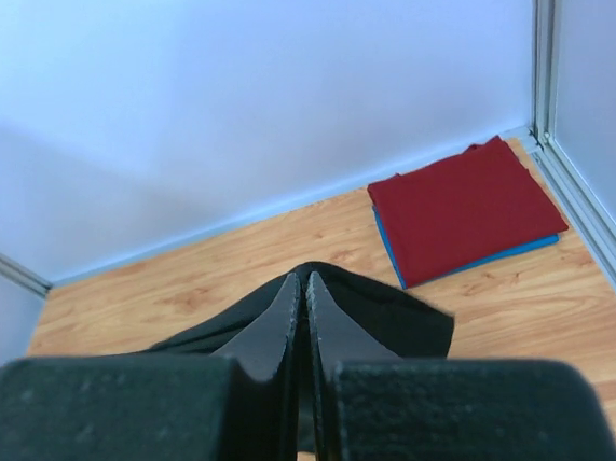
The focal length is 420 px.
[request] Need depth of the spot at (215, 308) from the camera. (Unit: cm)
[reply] 79.3
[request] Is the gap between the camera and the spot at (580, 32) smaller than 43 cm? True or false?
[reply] False.
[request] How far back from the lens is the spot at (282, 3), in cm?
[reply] 59.2
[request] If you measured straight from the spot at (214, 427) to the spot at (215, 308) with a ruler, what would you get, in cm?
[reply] 79.1
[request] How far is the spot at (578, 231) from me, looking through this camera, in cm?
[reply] 64.2
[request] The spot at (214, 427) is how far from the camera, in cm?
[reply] 3.1
